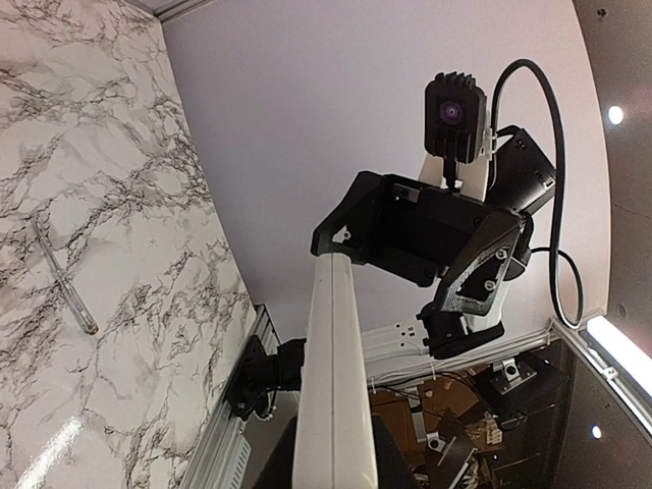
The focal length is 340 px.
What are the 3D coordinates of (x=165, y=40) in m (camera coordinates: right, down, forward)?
(-0.379, -0.480, 0.617)

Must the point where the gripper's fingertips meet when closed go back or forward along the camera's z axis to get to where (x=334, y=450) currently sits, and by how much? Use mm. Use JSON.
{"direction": "back", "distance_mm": 34}

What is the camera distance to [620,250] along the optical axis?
1.743 meters

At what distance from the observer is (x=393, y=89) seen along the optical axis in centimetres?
64.2

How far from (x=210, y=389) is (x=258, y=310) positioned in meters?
0.308

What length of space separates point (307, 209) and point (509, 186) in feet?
1.681

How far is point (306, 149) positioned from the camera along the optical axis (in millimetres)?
687

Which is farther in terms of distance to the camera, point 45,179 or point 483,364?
point 483,364

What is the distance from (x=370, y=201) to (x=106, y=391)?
32.1 centimetres

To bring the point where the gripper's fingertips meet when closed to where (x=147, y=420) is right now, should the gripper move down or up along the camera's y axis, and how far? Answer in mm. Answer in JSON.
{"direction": "down", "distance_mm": 143}

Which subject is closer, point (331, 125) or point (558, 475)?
point (331, 125)

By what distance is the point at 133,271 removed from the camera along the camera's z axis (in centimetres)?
38.9

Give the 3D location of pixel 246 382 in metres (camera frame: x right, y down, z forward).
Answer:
(-0.156, 0.237, 0.580)

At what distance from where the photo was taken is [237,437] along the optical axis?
0.505 metres

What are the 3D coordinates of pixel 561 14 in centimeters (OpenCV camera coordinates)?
(54.0, -55.7, 55.0)

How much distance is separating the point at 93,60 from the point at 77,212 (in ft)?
0.775

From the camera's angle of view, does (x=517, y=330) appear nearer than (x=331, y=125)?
No

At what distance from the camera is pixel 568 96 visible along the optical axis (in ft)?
2.008

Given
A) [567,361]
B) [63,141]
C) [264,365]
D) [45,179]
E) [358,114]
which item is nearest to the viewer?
[45,179]

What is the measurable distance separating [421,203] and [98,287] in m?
0.340

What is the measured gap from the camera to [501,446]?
3181 millimetres

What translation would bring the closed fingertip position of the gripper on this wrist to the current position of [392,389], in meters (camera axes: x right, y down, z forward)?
(0.157, 0.308, 0.752)

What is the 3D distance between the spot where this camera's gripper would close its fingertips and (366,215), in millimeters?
161

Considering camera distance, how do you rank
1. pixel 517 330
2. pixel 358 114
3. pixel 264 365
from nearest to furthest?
pixel 264 365 < pixel 358 114 < pixel 517 330

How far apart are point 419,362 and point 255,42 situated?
2.755ft

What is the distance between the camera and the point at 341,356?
0.292 feet

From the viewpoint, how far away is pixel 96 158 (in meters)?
0.351
